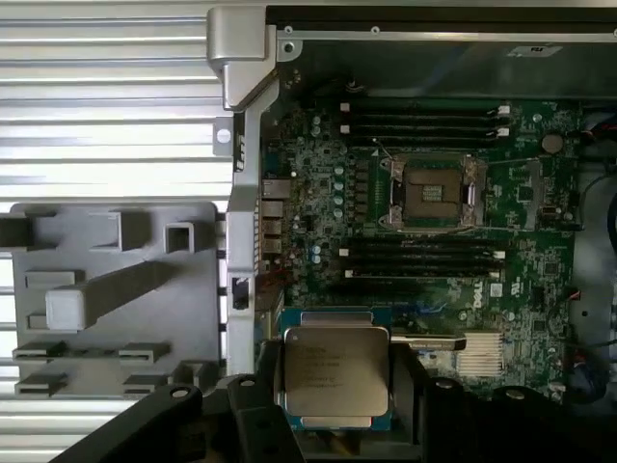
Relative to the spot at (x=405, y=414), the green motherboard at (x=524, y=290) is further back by 25.7 centimeters.
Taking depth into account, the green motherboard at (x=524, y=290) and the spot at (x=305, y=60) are 30.7 centimeters apart.
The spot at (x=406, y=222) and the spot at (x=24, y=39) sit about 43.5 centimeters from each other.
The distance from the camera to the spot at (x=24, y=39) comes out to 38.9 centimeters.
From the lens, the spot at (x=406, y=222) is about 37.4 centimeters away.
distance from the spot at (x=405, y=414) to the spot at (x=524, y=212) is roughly 32.2 centimeters
